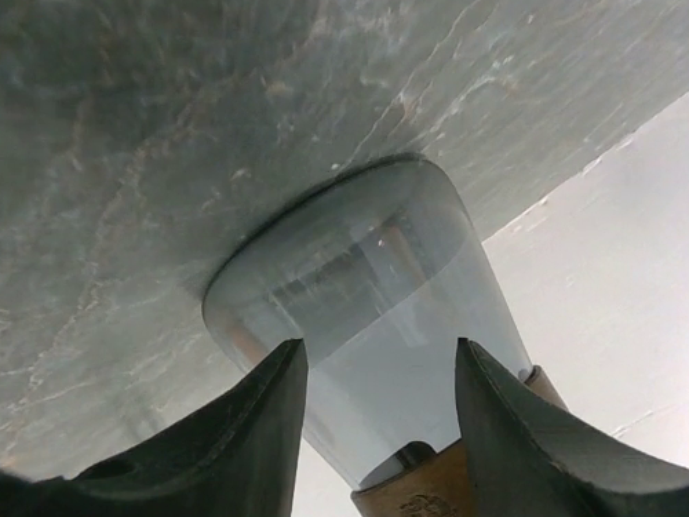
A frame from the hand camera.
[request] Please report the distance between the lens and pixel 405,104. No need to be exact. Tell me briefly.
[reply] By my estimate, pixel 405,104 is 0.14 m from the camera.
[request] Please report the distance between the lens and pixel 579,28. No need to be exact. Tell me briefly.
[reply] By my estimate, pixel 579,28 is 0.16 m from the camera.
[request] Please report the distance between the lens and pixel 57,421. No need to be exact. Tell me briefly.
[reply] By my estimate, pixel 57,421 is 0.22 m from the camera.
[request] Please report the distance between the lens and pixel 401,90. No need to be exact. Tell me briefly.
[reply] By my estimate, pixel 401,90 is 0.13 m from the camera.
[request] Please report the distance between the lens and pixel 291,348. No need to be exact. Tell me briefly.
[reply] By my estimate, pixel 291,348 is 0.14 m from the camera.
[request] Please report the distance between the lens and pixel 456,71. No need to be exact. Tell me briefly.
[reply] By my estimate, pixel 456,71 is 0.14 m from the camera.
